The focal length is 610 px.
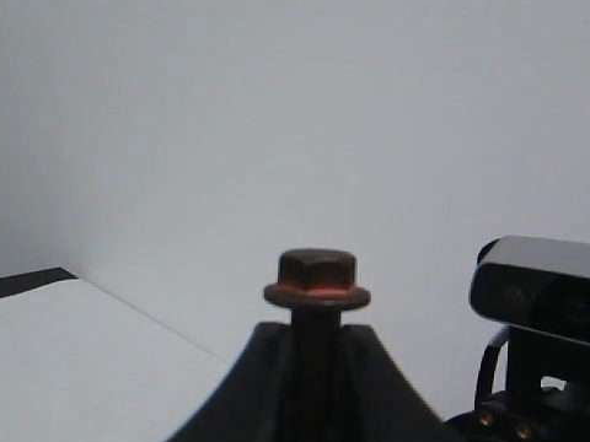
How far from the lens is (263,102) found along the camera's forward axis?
62.6 centimetres

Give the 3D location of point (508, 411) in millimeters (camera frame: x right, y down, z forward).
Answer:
(67, 60, 193)

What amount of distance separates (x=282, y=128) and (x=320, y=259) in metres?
0.525

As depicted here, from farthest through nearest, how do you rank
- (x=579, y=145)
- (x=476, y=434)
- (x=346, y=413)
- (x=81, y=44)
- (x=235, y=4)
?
1. (x=81, y=44)
2. (x=235, y=4)
3. (x=579, y=145)
4. (x=476, y=434)
5. (x=346, y=413)

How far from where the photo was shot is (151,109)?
686 millimetres

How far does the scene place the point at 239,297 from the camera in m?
0.711

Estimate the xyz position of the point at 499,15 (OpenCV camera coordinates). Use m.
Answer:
(0.170, -0.171, 0.499)

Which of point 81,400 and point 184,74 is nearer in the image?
point 81,400

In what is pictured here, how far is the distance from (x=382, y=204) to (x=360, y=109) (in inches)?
3.77

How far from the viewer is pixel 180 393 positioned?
64.4 cm

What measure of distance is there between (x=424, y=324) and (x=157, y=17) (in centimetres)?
42.7

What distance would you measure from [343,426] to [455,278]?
513 millimetres

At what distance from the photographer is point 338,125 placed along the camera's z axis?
599 millimetres

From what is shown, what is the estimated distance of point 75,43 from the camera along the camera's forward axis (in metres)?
0.703

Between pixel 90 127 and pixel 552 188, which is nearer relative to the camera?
pixel 552 188

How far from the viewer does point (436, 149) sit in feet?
1.832

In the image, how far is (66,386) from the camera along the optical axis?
1.908ft

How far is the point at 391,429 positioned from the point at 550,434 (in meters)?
0.127

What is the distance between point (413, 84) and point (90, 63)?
37.9 centimetres

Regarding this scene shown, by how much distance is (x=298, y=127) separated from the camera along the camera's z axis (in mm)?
618

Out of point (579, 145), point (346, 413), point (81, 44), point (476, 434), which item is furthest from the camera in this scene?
point (81, 44)

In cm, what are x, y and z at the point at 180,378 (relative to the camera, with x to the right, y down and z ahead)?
(-12.5, 17.2, 66.9)

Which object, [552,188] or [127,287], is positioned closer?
[552,188]
